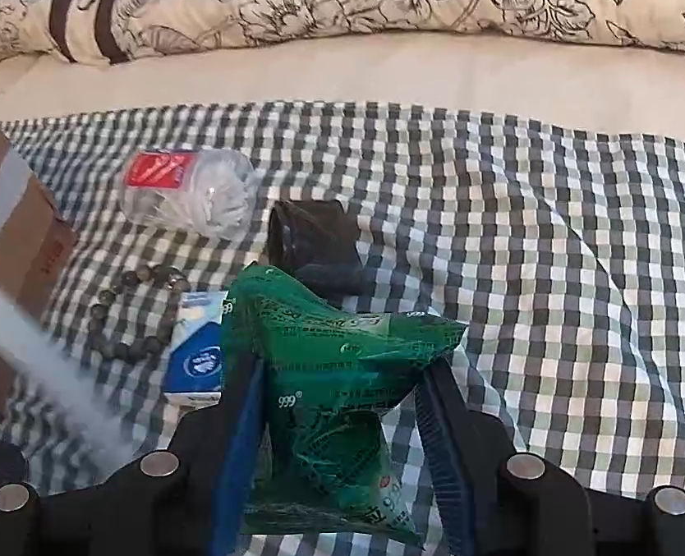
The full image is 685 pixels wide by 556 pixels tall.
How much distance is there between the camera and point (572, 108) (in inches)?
14.66

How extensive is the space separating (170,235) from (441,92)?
25.4cm

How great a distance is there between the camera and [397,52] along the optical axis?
0.448 meters

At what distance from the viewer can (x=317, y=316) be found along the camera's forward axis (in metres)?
0.123

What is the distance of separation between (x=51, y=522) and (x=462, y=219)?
1.008 feet

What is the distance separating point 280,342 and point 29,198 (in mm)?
307

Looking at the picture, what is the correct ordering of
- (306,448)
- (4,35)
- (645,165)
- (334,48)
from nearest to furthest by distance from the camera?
(306,448) < (645,165) < (334,48) < (4,35)

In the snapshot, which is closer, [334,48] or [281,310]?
[281,310]

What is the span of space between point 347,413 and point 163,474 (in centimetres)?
5.2

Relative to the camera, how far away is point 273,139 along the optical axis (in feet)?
1.315

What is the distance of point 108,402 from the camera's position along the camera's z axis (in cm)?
30.4

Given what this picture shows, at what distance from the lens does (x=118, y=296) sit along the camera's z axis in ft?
1.144

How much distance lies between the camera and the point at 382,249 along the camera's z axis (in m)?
0.333

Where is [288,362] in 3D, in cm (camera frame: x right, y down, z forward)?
(-1.2, 1.9, 11.4)

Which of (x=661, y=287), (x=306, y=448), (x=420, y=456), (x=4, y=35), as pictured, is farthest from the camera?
(x=4, y=35)

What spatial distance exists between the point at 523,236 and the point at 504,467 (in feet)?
0.842

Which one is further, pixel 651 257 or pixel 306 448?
pixel 651 257

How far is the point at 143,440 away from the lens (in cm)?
28.2

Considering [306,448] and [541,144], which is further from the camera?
[541,144]

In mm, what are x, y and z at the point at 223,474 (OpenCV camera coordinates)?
(-19, 33, 78)

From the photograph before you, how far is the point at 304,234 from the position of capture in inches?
11.82

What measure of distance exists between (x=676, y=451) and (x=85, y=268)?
0.422 m

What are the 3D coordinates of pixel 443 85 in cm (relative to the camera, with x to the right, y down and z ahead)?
(8.9, -16.6, 41.3)
